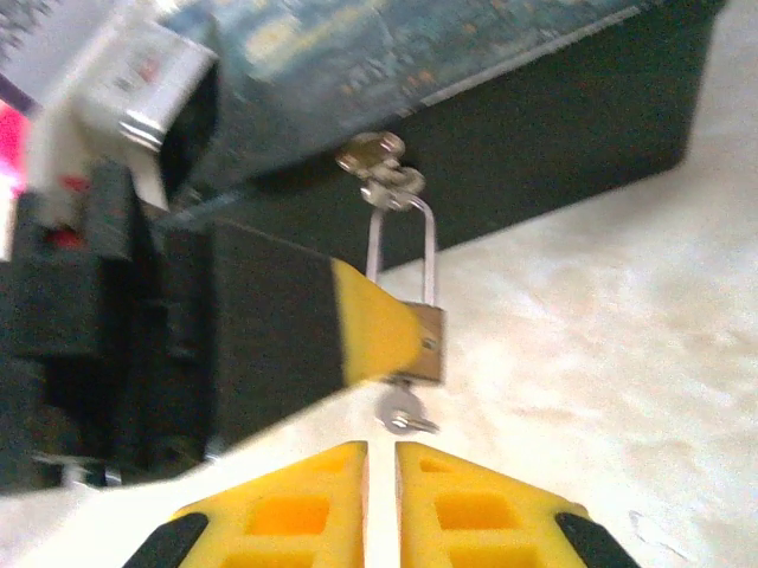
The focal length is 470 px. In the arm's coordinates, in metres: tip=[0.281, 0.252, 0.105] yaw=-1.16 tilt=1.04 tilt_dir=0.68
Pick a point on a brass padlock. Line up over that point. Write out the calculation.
Brass padlock: at (426, 343)
Spot straight below the gripper: (488, 508)
Error right in the image ≈ -0.002 m
Error up in the image ≈ 0.045 m
Image right, in the arm's axes = (cos(yaw), sin(yaw)) = (cos(-1.16), sin(-1.16)) = (0.399, -0.917)
Image up, in the arm's axes = (-sin(yaw), cos(yaw)) = (0.917, 0.399)
Move = error right * image right + error up * image up = -0.002 * (0.399, -0.917) + 0.045 * (0.917, 0.399) = (0.040, 0.020) m
Goal = tip + move = (0.281, 0.252) + (0.040, 0.020) = (0.321, 0.272) m
Distance to move = sqrt(0.040^2 + 0.020^2) = 0.045 m
Lined up to begin with (within 0.02 m)? 0.045 >= 0.02, so no
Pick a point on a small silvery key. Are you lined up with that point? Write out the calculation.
Small silvery key: at (403, 411)
Spot straight below the gripper: (488, 508)
Error right in the image ≈ -0.012 m
Error up in the image ≈ 0.024 m
Image right, in the arm's axes = (cos(yaw), sin(yaw)) = (cos(-1.16), sin(-1.16)) = (0.399, -0.917)
Image up, in the arm's axes = (-sin(yaw), cos(yaw)) = (0.917, 0.399)
Move = error right * image right + error up * image up = -0.012 * (0.399, -0.917) + 0.024 * (0.917, 0.399) = (0.017, 0.021) m
Goal = tip + move = (0.281, 0.252) + (0.017, 0.021) = (0.298, 0.273) m
Distance to move = sqrt(0.017^2 + 0.021^2) = 0.027 m
Lined up (within 0.02 m)? 0.027 >= 0.02, so no
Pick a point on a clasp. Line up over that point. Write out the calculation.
Clasp: at (377, 166)
Spot straight below the gripper: (488, 508)
Error right in the image ≈ -0.009 m
Error up in the image ≈ 0.102 m
Image right, in the arm's axes = (cos(yaw), sin(yaw)) = (cos(-1.16), sin(-1.16)) = (0.399, -0.917)
Image up, in the arm's axes = (-sin(yaw), cos(yaw)) = (0.917, 0.399)
Move = error right * image right + error up * image up = -0.009 * (0.399, -0.917) + 0.102 * (0.917, 0.399) = (0.090, 0.049) m
Goal = tip + move = (0.281, 0.252) + (0.090, 0.049) = (0.371, 0.301) m
Distance to move = sqrt(0.090^2 + 0.049^2) = 0.102 m
Lined up to begin with (within 0.02 m)? 0.102 >= 0.02, so no
